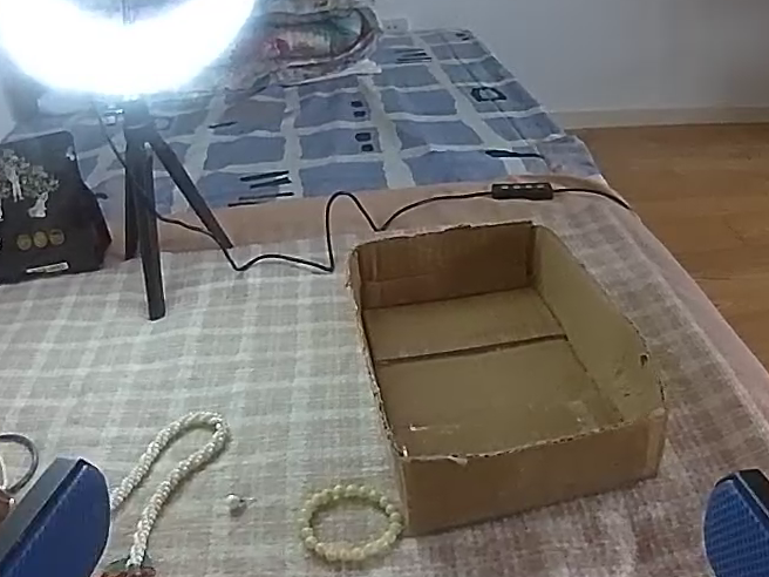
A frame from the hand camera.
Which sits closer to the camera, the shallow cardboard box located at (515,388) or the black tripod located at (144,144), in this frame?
shallow cardboard box
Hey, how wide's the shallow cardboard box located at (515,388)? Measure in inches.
7.5
